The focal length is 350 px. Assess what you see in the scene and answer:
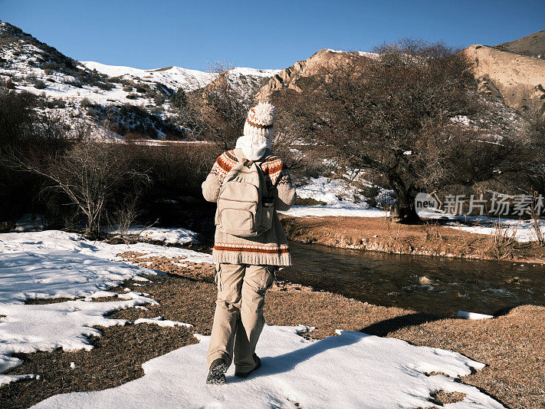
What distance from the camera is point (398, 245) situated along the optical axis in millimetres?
12611

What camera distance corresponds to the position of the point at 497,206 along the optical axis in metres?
20.2

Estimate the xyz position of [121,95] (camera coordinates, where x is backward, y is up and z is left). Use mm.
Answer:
(-46472, 14447, 20014)

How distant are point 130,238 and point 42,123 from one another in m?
6.89

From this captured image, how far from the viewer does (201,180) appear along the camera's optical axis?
1908cm

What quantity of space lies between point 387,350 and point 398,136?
11315 millimetres

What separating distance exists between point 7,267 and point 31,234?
13.7ft

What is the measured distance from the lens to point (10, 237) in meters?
8.61

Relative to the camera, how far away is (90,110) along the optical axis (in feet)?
105

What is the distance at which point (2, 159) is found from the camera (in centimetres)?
1089

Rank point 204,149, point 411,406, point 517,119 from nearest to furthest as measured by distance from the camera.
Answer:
1. point 411,406
2. point 204,149
3. point 517,119

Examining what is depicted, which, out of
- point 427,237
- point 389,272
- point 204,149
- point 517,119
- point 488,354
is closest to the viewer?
point 488,354

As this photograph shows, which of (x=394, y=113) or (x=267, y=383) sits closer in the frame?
(x=267, y=383)

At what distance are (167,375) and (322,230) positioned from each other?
40.0 ft

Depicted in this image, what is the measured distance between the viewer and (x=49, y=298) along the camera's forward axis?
458 centimetres

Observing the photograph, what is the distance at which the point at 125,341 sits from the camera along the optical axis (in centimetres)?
343

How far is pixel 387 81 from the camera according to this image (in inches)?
535

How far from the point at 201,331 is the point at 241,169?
7.12ft

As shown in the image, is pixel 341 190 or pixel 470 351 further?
pixel 341 190

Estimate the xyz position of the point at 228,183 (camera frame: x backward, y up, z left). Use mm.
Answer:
(-2549, 157, 324)

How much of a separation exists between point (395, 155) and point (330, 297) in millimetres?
9789

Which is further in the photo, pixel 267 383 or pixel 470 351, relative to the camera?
pixel 470 351

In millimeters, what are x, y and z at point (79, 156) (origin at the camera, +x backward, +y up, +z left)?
(-10766, 1482, 5921)
